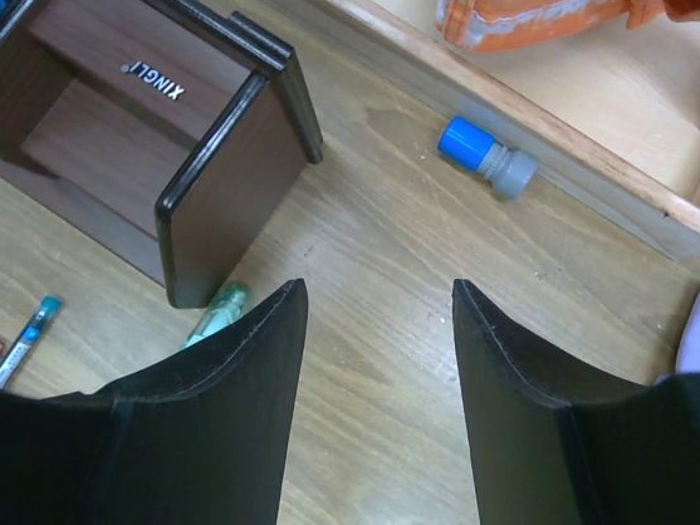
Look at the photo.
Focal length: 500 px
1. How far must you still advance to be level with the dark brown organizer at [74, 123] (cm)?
11.8
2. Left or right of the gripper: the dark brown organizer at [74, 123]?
left
